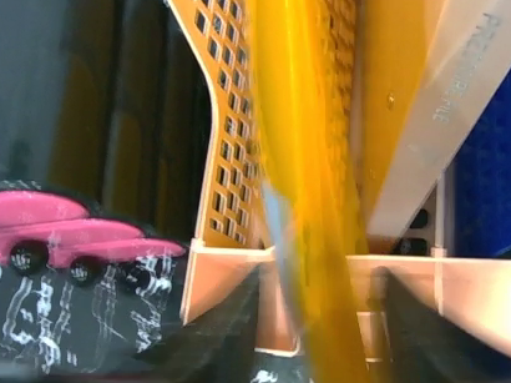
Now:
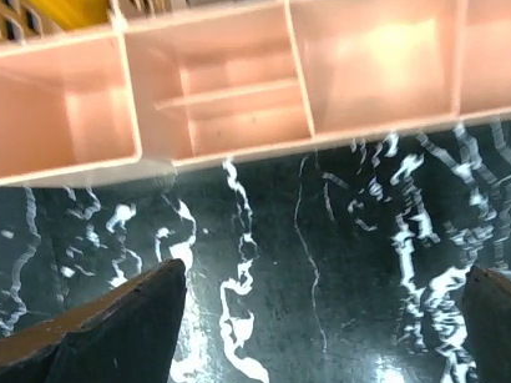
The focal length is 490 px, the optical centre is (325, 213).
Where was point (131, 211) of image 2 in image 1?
[269, 377]
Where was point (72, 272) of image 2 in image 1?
out of view
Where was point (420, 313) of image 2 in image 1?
out of view
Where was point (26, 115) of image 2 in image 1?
[220, 290]
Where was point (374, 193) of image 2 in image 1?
out of view
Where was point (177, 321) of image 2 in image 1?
on the gripper
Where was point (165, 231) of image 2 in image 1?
out of view
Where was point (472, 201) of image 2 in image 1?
out of view
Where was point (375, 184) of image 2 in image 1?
out of view
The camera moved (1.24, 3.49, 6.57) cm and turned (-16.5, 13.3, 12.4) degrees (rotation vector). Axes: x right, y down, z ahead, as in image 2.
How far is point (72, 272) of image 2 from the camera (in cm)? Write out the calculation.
In image 1: out of view, so can't triangulate
Depth: about 32.6 cm
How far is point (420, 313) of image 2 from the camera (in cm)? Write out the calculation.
In image 1: out of view, so can't triangulate
Depth: about 31.5 cm
